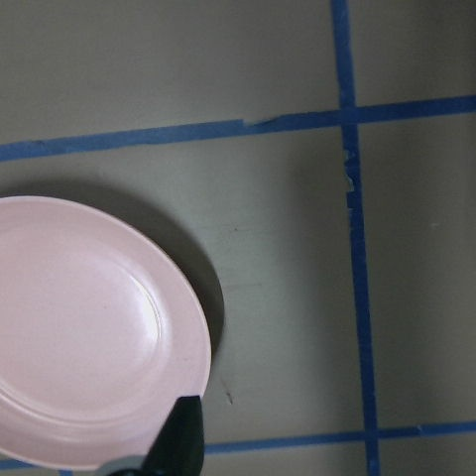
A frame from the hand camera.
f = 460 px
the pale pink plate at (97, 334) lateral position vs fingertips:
6.2 inches to the left
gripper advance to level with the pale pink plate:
6.3 inches
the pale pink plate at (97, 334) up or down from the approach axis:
down
